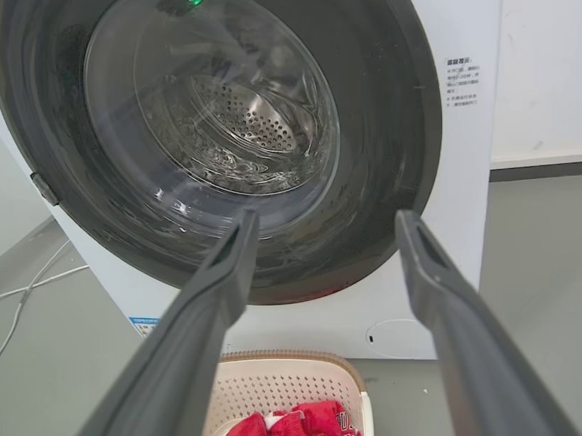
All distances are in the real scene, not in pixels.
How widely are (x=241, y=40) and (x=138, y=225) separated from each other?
284 millimetres

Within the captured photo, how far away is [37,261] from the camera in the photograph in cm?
129.6

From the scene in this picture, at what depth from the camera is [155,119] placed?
462 millimetres

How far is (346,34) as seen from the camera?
28.2 cm

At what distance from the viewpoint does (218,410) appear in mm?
581

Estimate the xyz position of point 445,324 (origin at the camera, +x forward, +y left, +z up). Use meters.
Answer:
(0.076, -0.034, -0.024)

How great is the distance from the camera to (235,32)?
36.4cm

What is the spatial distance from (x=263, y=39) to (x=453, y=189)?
26.6cm

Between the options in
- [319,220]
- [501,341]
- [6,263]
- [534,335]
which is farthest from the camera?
[6,263]

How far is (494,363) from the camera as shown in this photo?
2.49 inches

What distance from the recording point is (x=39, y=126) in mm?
426

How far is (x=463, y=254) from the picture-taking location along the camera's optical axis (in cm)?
43.8

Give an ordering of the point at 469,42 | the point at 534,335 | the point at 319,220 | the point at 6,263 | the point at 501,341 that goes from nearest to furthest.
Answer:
the point at 501,341
the point at 469,42
the point at 319,220
the point at 534,335
the point at 6,263

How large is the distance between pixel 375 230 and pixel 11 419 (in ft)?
2.878

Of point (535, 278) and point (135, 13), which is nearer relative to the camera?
point (135, 13)

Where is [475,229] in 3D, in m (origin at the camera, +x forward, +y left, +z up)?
(0.413, -0.227, -0.014)

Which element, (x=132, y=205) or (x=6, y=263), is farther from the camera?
(x=6, y=263)

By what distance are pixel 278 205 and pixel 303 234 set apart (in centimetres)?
5.7

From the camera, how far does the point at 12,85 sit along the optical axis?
1.299 feet

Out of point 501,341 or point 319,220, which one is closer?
point 501,341

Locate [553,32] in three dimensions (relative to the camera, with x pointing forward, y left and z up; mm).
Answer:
(730, -610, 434)

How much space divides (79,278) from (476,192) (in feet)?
3.878

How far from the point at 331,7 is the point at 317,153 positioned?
177 millimetres
